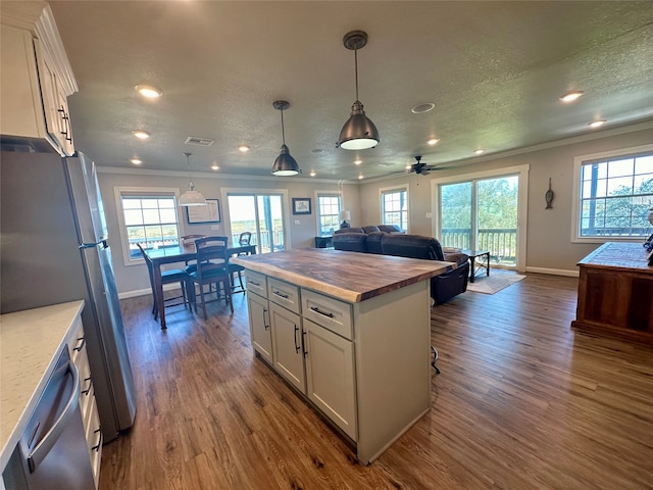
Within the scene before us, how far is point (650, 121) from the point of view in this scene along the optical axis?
380cm

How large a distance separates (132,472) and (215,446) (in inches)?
17.0

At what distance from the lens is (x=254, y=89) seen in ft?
7.23

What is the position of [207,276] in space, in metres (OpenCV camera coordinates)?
(-1.66, 0.43, 3.71)

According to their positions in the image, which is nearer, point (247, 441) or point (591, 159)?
point (247, 441)

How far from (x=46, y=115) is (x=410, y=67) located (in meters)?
2.30

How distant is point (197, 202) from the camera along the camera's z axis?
4.08 metres

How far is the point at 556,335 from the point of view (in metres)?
2.72

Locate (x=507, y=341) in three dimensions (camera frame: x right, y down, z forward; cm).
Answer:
(181, 96, 265)

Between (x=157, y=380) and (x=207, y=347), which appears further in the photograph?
(x=207, y=347)

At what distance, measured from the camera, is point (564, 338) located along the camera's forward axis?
2656mm

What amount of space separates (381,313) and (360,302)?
0.19 meters

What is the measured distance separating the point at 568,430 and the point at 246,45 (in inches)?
121

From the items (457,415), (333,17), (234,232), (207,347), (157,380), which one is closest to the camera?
(333,17)

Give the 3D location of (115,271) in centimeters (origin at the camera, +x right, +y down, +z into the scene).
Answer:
(-386, 48, 486)

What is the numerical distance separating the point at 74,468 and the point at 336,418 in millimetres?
1190

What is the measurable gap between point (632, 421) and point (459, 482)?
1259 mm

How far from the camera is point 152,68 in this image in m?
1.84

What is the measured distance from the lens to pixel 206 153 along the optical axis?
13.8 feet

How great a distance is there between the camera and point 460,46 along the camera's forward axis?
178cm

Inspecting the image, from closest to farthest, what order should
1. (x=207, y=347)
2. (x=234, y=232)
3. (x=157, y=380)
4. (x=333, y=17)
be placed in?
(x=333, y=17)
(x=157, y=380)
(x=207, y=347)
(x=234, y=232)

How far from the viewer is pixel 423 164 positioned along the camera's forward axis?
4965 mm

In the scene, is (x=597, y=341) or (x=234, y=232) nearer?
(x=597, y=341)
